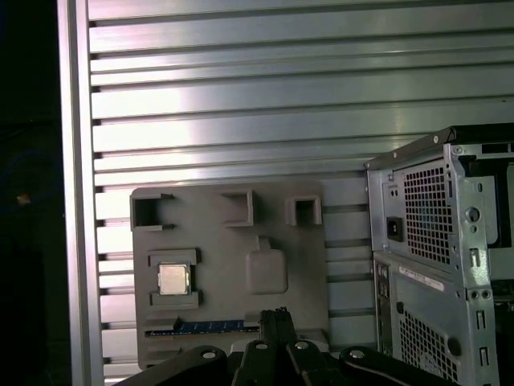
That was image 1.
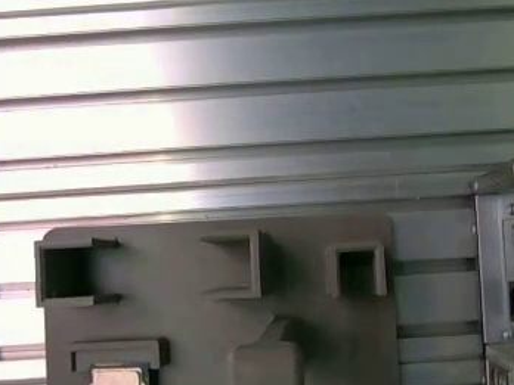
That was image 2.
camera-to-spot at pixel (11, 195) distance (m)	0.39
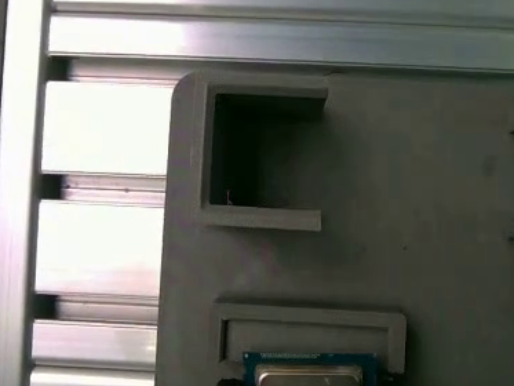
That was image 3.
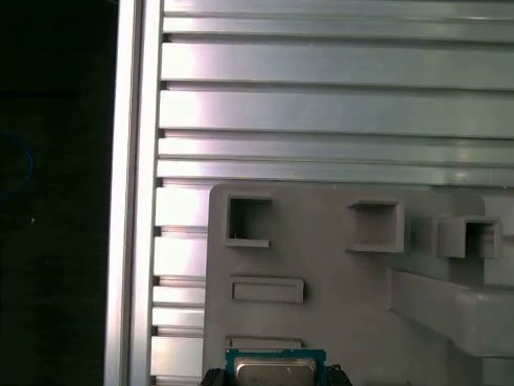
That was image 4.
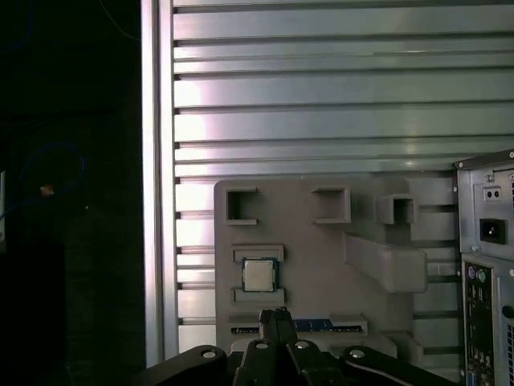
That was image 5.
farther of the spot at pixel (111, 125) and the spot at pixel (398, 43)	spot at pixel (111, 125)
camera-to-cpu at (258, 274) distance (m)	0.34
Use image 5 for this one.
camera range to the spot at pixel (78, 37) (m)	1.24
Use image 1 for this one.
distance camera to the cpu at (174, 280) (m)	0.35
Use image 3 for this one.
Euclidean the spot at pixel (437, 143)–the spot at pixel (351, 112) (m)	0.03
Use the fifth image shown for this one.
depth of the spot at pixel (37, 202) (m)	1.22
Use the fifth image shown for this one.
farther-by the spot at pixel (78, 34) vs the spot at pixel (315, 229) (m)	0.89
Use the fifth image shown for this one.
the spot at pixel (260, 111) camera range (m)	0.37
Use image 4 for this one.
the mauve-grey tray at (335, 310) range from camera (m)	0.32
